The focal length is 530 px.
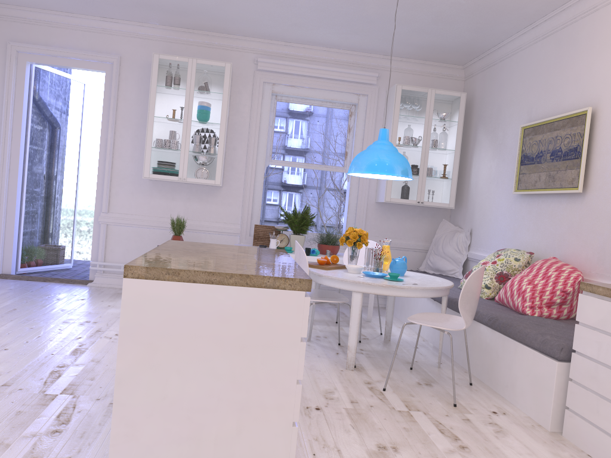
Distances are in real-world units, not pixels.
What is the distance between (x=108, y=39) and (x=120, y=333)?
492 cm

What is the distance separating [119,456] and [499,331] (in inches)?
101

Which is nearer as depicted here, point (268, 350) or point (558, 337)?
point (268, 350)

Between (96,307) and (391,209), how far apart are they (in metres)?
3.41

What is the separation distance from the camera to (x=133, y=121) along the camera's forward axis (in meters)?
5.89

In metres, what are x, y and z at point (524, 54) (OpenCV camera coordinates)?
(2.07, -1.65, 4.99)

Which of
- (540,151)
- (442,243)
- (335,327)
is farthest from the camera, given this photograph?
(442,243)

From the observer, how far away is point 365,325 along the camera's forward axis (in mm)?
5159

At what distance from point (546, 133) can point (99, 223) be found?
15.1ft

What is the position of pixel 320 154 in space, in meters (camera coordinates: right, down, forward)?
(0.18, -0.89, 6.31)

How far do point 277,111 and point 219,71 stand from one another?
909 mm

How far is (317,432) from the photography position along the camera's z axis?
102 inches

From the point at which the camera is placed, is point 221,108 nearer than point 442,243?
Yes

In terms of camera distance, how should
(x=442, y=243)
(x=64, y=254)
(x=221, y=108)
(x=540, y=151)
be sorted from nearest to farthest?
(x=540, y=151) < (x=221, y=108) < (x=442, y=243) < (x=64, y=254)

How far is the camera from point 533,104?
4757 mm

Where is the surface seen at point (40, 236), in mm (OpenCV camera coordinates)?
(-3171, 89, 6327)

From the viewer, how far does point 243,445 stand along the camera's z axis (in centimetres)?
190

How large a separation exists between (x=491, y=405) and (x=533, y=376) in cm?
32

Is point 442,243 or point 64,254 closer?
point 442,243

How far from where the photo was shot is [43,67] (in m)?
6.08

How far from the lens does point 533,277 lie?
3866 mm

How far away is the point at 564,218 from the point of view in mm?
4153

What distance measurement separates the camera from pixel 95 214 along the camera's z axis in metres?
5.94
